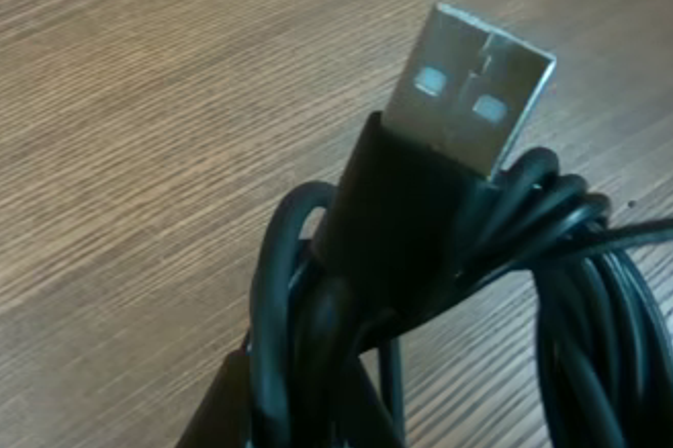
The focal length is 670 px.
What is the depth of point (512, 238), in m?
0.103
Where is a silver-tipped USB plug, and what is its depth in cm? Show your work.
Pixel: (473, 78)
Edge pixels: (436, 152), (497, 29)
Size in the image = √((497 − 436)² + (152 − 29)²) = 137 px
Actual size ≈ 2.0 cm
Depth = focal length × actual size / size in the image = 670 × 2.0 / 137 = 9.8 cm
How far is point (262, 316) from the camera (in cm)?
9.1
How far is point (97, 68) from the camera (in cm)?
29.5
